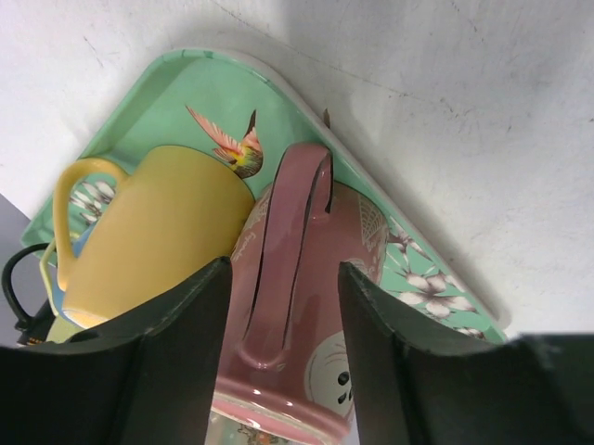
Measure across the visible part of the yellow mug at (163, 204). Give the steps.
Actual span ≈ 10.5 cm
Edge pixels: (57, 258), (231, 171)
Span in the image = √((231 − 57)² + (258 − 171)²) = 195 px
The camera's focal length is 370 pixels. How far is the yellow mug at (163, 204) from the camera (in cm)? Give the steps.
Depth = focal length × actual span / span in the image = 370 × 10.5 / 195 = 19.9 cm
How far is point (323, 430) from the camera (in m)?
0.141
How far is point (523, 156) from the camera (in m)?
0.154
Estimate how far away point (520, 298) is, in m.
0.239
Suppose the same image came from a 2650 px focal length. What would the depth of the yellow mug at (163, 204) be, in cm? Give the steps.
Depth = focal length × actual span / span in the image = 2650 × 10.5 / 195 = 142.7 cm
